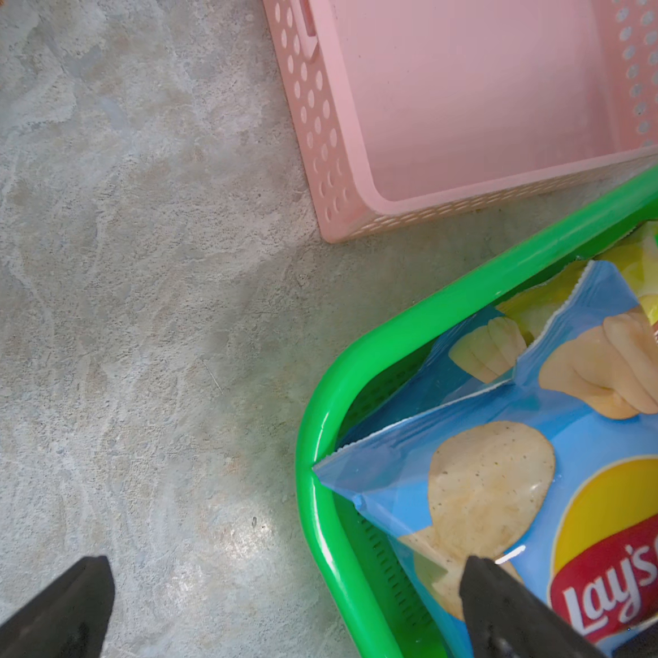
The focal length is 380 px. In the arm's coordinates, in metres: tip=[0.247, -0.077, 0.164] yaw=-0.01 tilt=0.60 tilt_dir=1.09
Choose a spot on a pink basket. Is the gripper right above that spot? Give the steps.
Pink basket: pixel (459, 104)
Spot straight below the gripper: (219, 451)
Error right in the image ≈ 0.180 m
Error up in the image ≈ 0.240 m
Image right, in the arm's axes = (cos(yaw), sin(yaw)) = (cos(-0.01), sin(-0.01)) = (1.000, -0.010)
Image up, in the arm's axes = (-sin(yaw), cos(yaw)) = (0.010, 1.000)
Move = error right * image right + error up * image up = 0.180 * (1.000, -0.010) + 0.240 * (0.010, 1.000) = (0.182, 0.238) m
New position = tip + move = (0.247, -0.077) + (0.182, 0.238) = (0.429, 0.161) m
Distance to move = sqrt(0.182^2 + 0.238^2) = 0.300 m
Lined up (within 0.02 m)? 0.300 >= 0.02, so no
